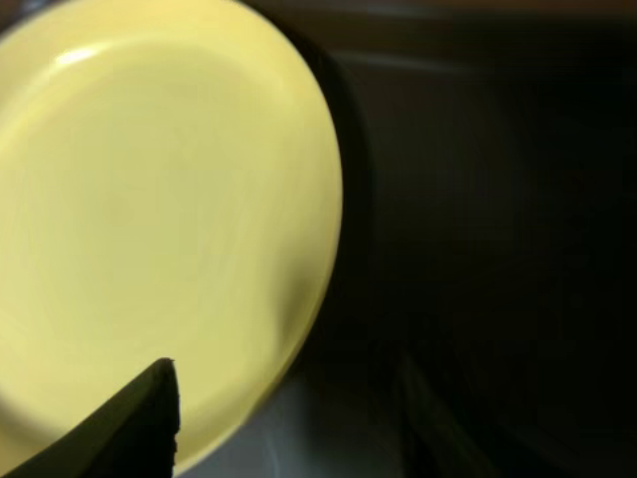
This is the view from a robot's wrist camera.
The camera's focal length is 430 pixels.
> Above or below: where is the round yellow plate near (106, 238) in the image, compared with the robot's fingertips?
above
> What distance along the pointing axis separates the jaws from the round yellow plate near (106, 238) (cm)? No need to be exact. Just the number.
8
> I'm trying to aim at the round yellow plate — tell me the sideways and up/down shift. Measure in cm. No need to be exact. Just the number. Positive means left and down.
+7, +0
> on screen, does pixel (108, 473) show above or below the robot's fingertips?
below
